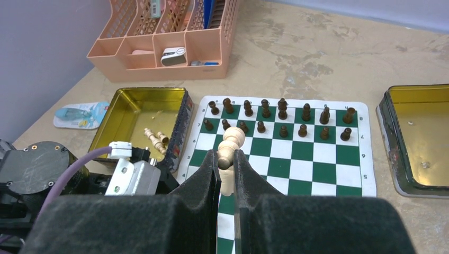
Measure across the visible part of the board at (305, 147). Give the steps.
Actual size ≈ 33.5 cm
Opposite edges: (187, 142), (371, 150)
Size in the image = √((371 - 187)² + (150 - 142)²) = 184 px
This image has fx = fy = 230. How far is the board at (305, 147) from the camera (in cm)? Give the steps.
Depth = focal length × actual size / size in the image = 230 × 33.5 / 184 = 41.9 cm
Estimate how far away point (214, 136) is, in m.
0.460
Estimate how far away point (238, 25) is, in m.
0.622
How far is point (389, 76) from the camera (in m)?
0.448
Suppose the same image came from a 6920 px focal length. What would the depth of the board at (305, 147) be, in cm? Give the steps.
Depth = focal length × actual size / size in the image = 6920 × 33.5 / 184 = 1259.9 cm
